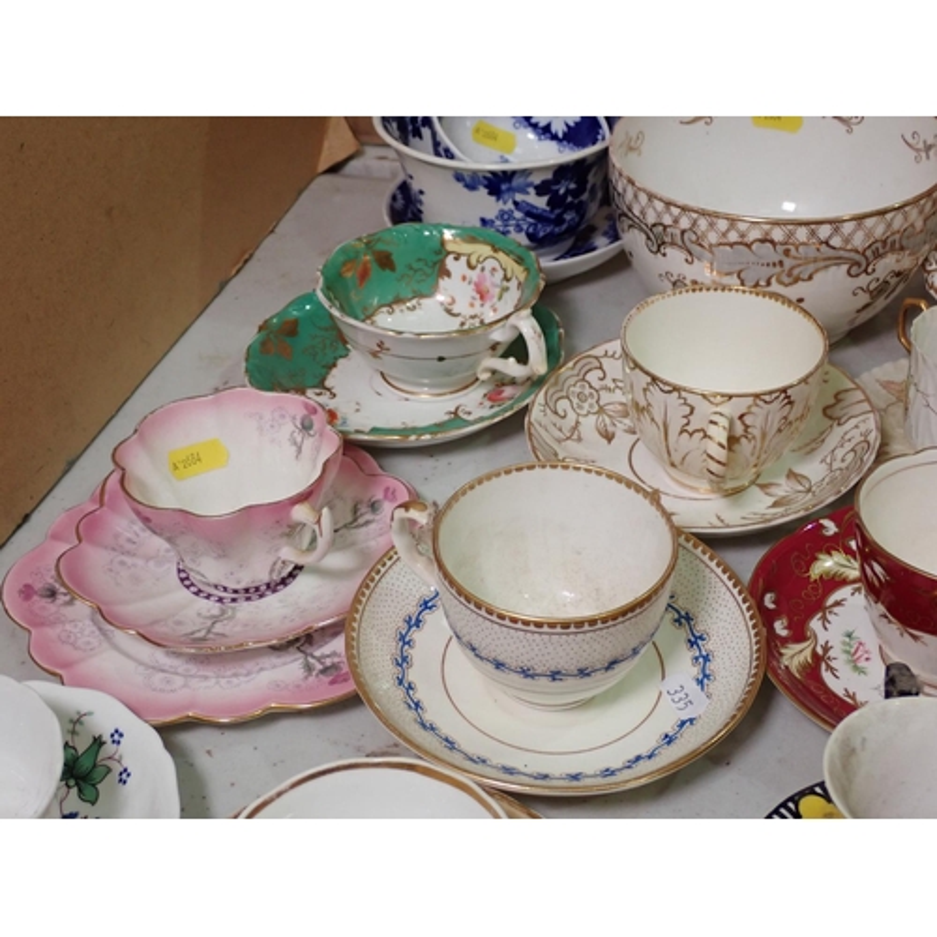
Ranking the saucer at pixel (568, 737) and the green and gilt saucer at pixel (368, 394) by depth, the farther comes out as the green and gilt saucer.
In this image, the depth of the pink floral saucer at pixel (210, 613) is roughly 63.5 cm.
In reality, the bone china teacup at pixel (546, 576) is 8.5 cm wide.
